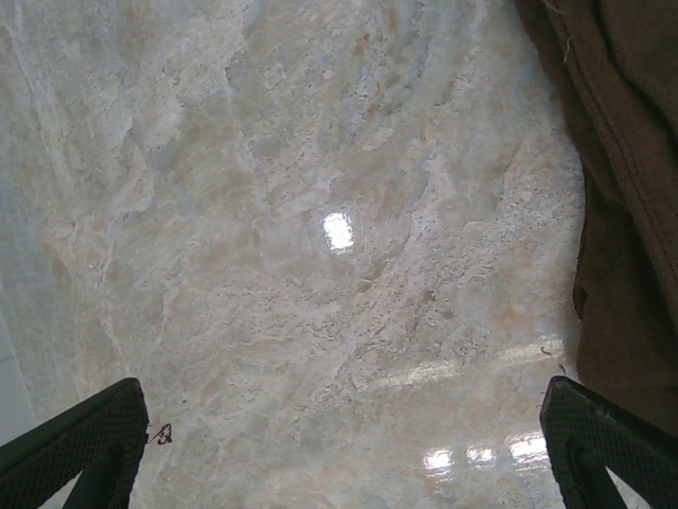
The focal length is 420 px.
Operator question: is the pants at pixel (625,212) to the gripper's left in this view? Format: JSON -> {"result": false}
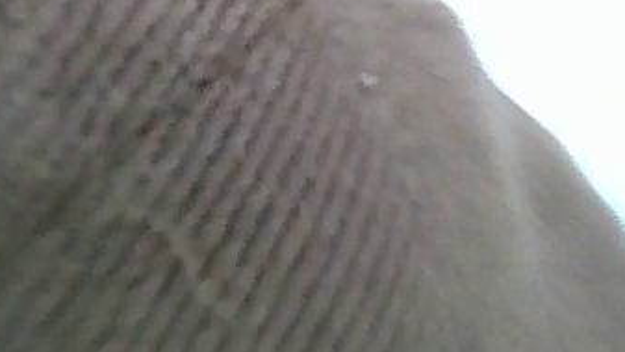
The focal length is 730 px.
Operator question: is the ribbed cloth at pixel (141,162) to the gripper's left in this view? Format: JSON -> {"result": true}
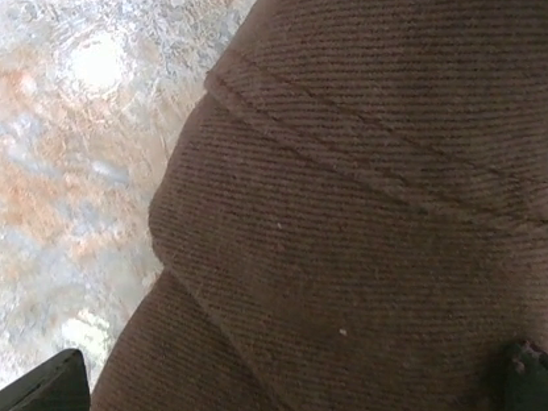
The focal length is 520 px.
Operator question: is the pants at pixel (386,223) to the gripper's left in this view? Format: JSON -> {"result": false}
